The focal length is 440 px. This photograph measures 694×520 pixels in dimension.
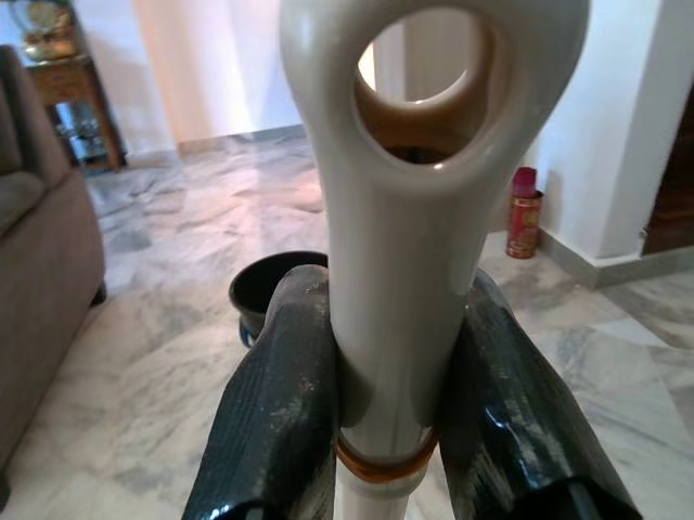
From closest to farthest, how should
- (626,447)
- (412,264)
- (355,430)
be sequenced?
1. (412,264)
2. (355,430)
3. (626,447)

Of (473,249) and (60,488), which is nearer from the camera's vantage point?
(473,249)

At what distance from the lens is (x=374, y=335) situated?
6.5 cm

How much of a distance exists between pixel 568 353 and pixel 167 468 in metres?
1.011

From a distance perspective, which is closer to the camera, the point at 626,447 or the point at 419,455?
the point at 419,455

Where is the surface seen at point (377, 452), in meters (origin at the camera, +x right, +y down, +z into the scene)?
(0.005, 0.037, 0.083)

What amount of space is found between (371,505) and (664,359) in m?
1.286

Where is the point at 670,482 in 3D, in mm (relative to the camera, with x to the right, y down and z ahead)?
(627, 443, 866)

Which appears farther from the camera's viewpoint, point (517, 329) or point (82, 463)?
point (82, 463)

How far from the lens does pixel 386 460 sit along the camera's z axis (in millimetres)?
86

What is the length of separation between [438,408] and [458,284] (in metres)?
0.030

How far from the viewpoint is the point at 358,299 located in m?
0.063

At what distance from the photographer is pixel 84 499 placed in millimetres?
937

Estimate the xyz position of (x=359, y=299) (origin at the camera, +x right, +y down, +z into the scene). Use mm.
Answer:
(1, 6, 62)

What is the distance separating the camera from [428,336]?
6.5cm

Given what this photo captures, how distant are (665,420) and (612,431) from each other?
12.3 cm

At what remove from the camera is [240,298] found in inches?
42.69

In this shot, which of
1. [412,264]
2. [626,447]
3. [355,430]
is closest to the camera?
[412,264]

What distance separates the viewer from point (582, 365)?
1107 mm

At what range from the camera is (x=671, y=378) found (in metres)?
1.049

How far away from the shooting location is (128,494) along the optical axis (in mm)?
938

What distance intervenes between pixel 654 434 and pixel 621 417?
6.3 centimetres
